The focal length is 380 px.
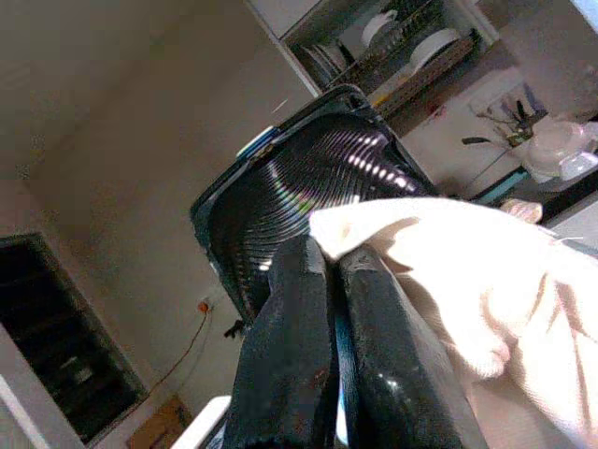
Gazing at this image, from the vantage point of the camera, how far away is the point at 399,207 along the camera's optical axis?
9.4cm

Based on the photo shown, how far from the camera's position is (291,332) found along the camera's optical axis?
6.1cm

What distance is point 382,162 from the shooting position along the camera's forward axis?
700mm

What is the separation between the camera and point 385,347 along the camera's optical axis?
61 mm

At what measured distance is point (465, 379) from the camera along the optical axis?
0.080 metres

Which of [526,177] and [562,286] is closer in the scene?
[562,286]

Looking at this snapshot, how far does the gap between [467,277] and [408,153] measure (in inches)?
25.82

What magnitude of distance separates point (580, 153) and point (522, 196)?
17.3cm

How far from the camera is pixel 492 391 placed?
8.7cm

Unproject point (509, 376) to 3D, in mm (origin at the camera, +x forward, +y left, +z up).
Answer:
(87, -50, -36)

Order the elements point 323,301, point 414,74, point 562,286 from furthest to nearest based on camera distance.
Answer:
point 414,74
point 562,286
point 323,301

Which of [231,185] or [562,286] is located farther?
[231,185]

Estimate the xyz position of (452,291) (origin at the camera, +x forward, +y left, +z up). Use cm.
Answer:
(8.6, -3.6, -1.6)

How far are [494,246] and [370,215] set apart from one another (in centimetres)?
3.0

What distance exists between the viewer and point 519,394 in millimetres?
87

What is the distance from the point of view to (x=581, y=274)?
8.4 centimetres

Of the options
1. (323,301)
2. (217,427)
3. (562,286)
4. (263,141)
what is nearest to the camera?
(323,301)

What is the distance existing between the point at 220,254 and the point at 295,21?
76.9cm

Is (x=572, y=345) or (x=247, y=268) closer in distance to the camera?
(x=572, y=345)

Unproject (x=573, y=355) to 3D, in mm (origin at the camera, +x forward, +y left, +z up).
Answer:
(81, -61, -29)

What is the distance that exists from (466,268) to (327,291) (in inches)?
1.54

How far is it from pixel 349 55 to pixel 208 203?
76.1 cm

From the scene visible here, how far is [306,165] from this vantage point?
0.754 metres
